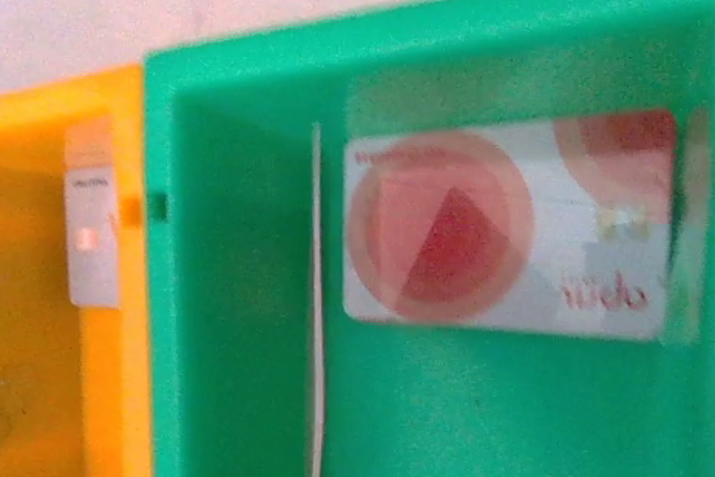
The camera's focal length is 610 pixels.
Check whether the width of the red-dot card at (532,226) is under 0.1 m. Answer: Yep.
Whats the length of the red-dot card at (532,226)
In m, please. Answer: Roughly 0.086 m.
